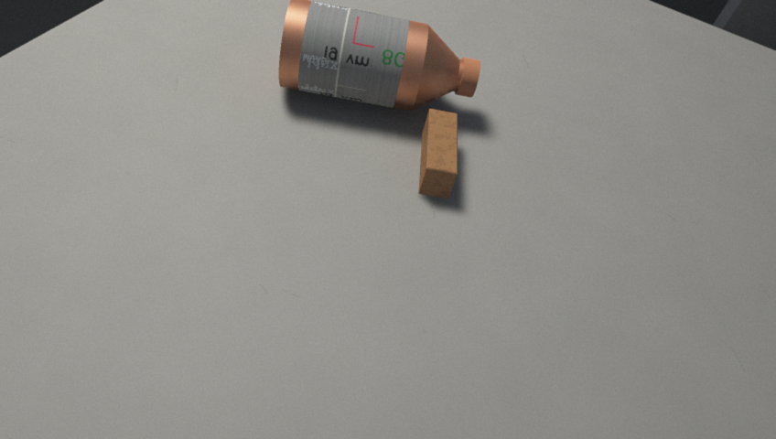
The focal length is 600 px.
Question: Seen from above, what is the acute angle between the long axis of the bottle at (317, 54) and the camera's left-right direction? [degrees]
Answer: 4 deg

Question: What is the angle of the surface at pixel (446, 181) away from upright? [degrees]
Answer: 0 deg

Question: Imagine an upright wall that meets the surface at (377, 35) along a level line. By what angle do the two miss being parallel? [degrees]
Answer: 66 deg

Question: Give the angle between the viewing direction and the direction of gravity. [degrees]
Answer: 41 deg

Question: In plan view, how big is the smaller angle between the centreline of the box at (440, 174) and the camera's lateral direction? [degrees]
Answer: 86 deg

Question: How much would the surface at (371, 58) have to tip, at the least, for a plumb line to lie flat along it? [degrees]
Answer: 36 deg

